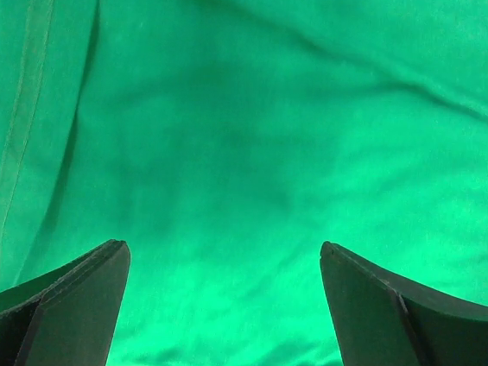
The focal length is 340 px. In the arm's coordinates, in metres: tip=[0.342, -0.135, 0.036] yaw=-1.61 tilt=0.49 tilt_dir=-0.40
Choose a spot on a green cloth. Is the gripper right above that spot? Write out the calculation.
Green cloth: pixel (227, 135)
Spot straight below the gripper: (217, 228)
Gap right in the picture ~ 0.004 m
Gap up in the picture ~ 0.046 m
Picture right, in the arm's axes = (cos(yaw), sin(yaw)) = (cos(-1.61), sin(-1.61)) = (-0.039, -0.999)
Picture up, in the arm's axes = (-sin(yaw), cos(yaw)) = (0.999, -0.039)
Move = gap right * picture right + gap up * picture up = 0.004 * (-0.039, -0.999) + 0.046 * (0.999, -0.039) = (0.046, -0.006) m
Target = tip + move = (0.342, -0.135) + (0.046, -0.006) = (0.388, -0.141) m
Length of the move = sqrt(0.046**2 + (-0.006)**2) = 0.046 m
Lined up (within 0.02 m)? 0.046 >= 0.02, so no
